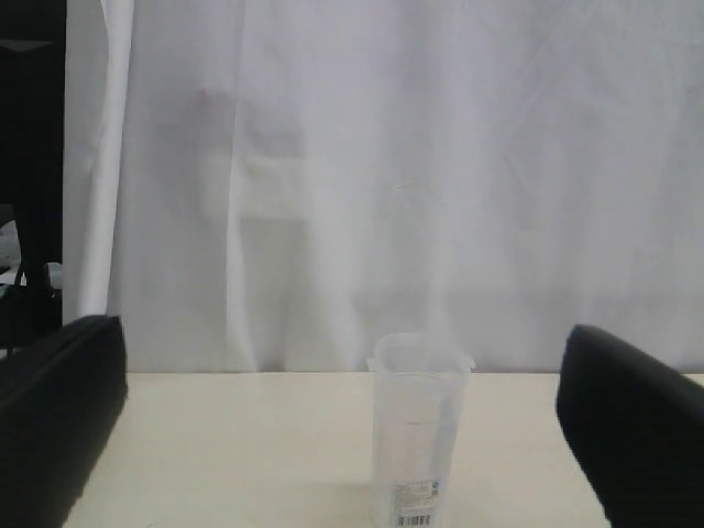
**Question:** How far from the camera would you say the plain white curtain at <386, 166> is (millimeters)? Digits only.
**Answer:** 633

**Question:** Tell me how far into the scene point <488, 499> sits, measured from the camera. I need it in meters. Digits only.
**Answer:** 0.526

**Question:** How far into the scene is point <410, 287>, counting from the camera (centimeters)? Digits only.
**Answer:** 69.2

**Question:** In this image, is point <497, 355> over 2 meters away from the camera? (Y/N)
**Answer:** N

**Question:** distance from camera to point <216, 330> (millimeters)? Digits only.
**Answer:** 676

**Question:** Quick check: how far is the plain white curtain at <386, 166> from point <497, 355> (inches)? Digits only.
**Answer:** 12.2

